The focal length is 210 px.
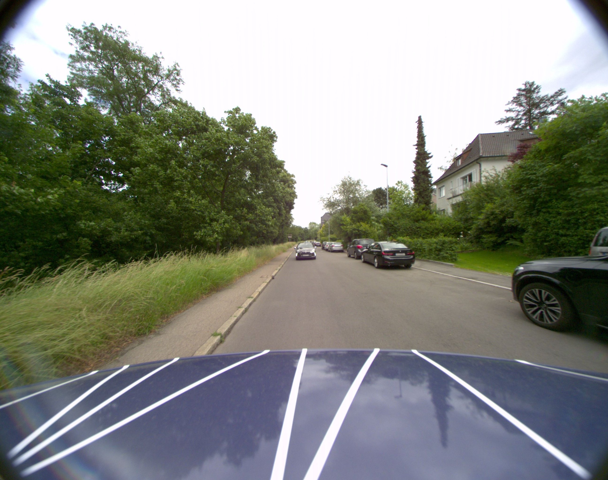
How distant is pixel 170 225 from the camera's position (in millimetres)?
16757

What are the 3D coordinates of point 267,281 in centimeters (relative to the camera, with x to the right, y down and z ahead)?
(-152, 158, 859)

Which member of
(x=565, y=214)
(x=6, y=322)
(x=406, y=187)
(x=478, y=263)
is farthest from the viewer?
(x=406, y=187)

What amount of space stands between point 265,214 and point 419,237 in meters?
12.3

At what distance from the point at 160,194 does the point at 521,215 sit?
23.7 m

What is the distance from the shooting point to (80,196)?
8.48 metres

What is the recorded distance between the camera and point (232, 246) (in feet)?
107

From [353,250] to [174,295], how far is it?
1403 cm

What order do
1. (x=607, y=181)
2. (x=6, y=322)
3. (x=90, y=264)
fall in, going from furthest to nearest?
(x=90, y=264)
(x=607, y=181)
(x=6, y=322)

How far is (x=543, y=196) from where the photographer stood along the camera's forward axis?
8.51m

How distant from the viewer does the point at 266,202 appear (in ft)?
52.4

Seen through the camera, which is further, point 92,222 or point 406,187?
point 406,187

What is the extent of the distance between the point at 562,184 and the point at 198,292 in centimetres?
1498

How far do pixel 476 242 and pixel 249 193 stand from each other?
17236 millimetres

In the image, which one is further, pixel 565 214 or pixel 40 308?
pixel 565 214

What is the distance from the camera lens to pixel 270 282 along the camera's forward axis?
8.57 metres

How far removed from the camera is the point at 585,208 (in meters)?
7.46

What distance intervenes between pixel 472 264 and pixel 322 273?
8146 millimetres

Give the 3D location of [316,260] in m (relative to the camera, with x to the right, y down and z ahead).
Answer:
(0.89, 1.50, 17.47)

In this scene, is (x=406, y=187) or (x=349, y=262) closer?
(x=349, y=262)

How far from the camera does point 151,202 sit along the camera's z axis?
15.9 m

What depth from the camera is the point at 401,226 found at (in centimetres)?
1736

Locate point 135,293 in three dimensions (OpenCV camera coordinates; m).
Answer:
(-2.86, 0.86, 3.61)
